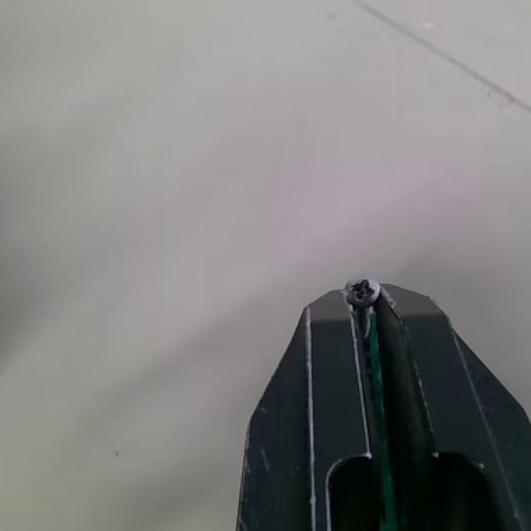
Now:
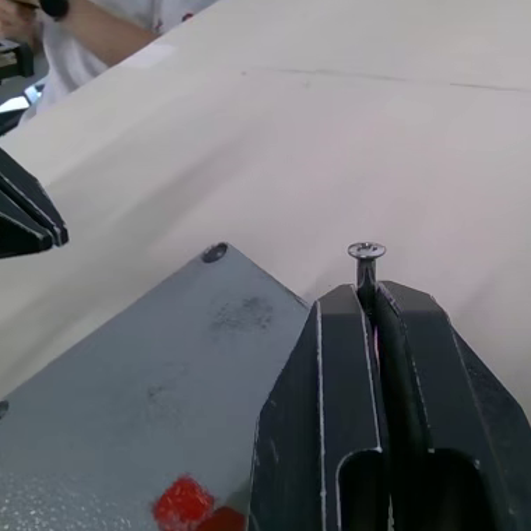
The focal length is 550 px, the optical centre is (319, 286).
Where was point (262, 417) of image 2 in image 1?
on the gripper
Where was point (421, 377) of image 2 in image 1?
on the gripper
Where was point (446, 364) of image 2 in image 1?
on the gripper
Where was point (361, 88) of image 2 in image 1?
out of view
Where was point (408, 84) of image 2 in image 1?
out of view
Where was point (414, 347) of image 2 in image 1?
on the gripper
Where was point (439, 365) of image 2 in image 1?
on the gripper
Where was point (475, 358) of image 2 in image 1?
on the gripper
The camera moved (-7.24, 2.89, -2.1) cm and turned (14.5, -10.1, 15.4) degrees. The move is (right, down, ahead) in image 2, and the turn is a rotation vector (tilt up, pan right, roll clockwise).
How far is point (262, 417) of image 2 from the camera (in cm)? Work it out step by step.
Same point in image 1: it moves with the camera, so can't triangulate
Estimated depth ≈ 6.8 cm
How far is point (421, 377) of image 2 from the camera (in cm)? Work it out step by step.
Same point in image 1: it moves with the camera, so can't triangulate
Estimated depth ≈ 6.8 cm
